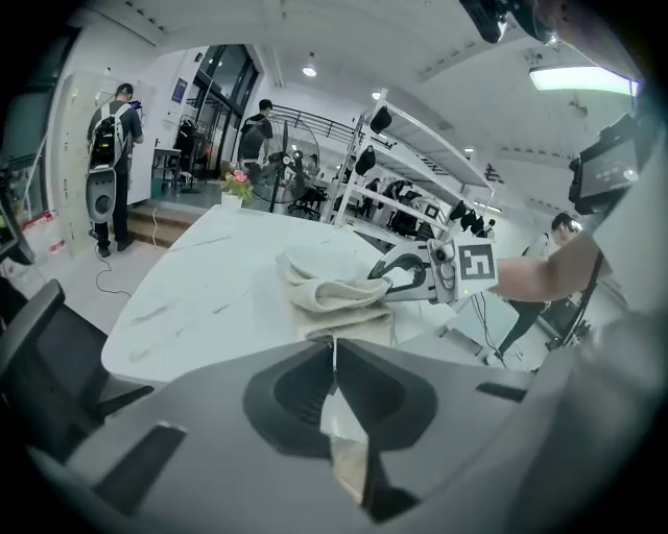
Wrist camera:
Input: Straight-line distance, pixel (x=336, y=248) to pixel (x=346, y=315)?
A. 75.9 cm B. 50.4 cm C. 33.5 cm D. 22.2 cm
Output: C
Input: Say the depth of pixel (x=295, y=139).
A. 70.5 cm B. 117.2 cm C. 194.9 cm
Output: B
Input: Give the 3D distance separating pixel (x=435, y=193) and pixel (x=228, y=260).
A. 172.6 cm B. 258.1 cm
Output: B
